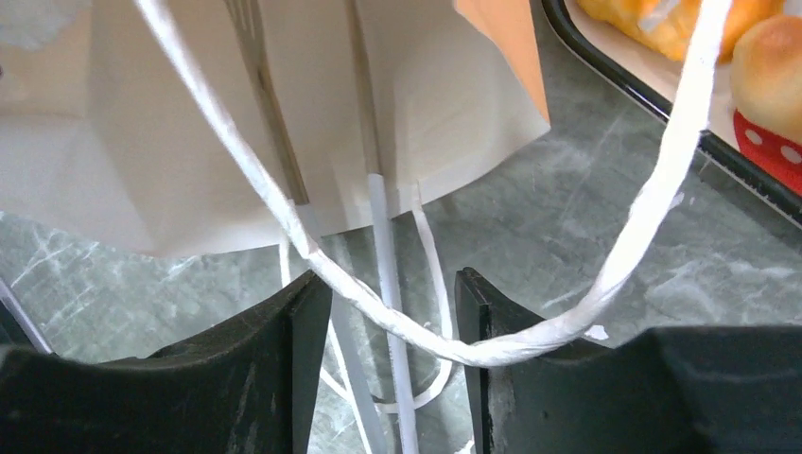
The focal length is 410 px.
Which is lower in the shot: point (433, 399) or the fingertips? point (433, 399)
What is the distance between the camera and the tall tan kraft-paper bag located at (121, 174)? around 0.171 metres
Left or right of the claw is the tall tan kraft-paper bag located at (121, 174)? left
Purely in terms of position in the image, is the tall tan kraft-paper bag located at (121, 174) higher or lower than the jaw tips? higher
